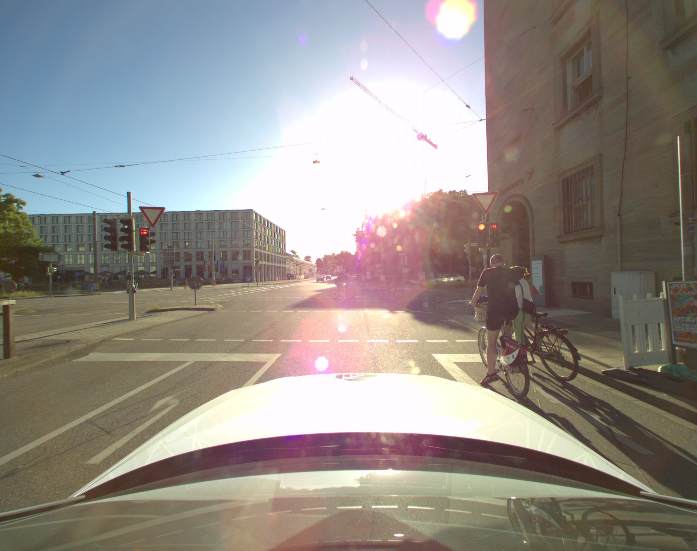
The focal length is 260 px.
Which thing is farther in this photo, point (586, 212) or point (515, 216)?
point (515, 216)

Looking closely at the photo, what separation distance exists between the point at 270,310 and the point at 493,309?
10186 mm

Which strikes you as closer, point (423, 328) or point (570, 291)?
point (423, 328)

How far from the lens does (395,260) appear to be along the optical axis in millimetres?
44741

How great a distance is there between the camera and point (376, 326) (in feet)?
26.3

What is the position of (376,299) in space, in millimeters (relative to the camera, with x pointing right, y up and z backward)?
(1445, -1610, -16445)

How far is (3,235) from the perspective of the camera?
1390 inches

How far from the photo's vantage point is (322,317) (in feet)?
31.7

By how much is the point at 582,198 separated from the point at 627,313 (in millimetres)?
7059

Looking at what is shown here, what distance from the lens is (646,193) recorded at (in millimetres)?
6653

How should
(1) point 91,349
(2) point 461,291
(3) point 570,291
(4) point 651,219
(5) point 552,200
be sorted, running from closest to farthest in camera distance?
(1) point 91,349 < (4) point 651,219 < (3) point 570,291 < (5) point 552,200 < (2) point 461,291

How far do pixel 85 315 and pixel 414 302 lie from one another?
51.1ft

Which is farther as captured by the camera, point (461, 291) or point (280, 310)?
point (461, 291)

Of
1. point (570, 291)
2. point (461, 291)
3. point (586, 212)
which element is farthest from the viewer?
point (461, 291)

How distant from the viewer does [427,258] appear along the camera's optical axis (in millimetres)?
43431

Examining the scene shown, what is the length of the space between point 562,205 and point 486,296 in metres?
8.26

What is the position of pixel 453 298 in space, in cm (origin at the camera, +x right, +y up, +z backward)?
(635, -154, -1652)

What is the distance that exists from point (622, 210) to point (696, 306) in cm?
527

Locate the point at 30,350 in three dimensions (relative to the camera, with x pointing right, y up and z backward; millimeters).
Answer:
(-6597, -1543, -5325)

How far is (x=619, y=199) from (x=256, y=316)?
1190cm

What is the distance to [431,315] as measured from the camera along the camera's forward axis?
1010cm

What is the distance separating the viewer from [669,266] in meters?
6.21

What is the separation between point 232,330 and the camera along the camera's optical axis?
737 centimetres
